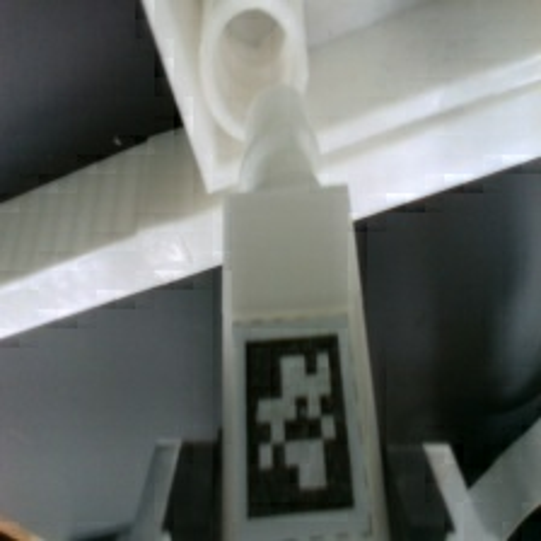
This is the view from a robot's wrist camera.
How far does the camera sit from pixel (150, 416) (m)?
0.309
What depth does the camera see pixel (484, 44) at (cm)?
12.8
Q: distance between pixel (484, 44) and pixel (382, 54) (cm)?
3.3
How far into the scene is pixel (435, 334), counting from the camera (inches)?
10.4
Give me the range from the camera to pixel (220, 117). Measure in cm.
12.6
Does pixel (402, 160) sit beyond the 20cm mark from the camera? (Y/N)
N
